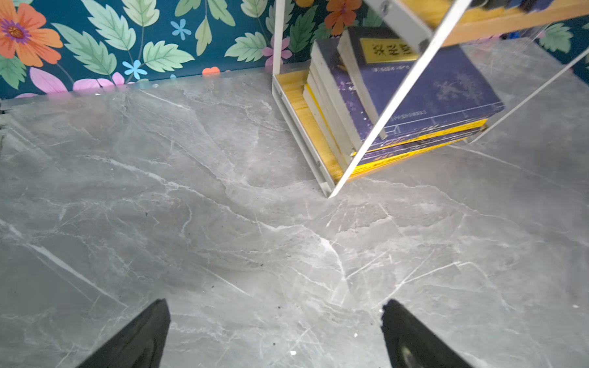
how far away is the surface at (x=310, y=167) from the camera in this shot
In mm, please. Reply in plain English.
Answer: Looking through the camera, the surface at (x=310, y=167) is about 327 millimetres away.
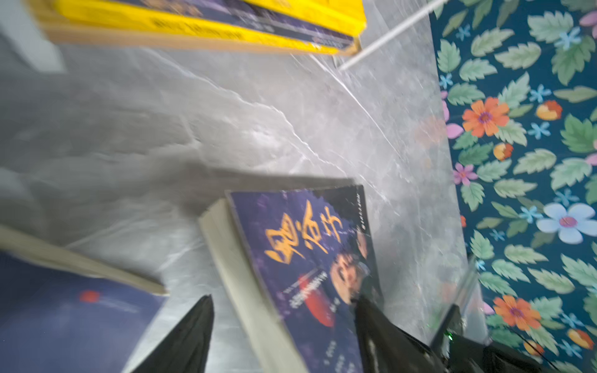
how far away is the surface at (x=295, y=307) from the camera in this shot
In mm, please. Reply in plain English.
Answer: Looking through the camera, the surface at (x=295, y=307) is about 125 millimetres away.
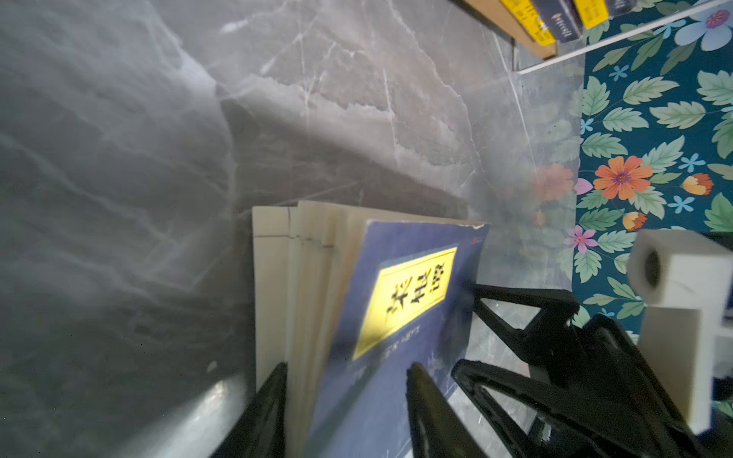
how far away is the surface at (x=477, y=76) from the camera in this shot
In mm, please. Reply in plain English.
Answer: Looking through the camera, the surface at (x=477, y=76) is about 223 millimetres away.
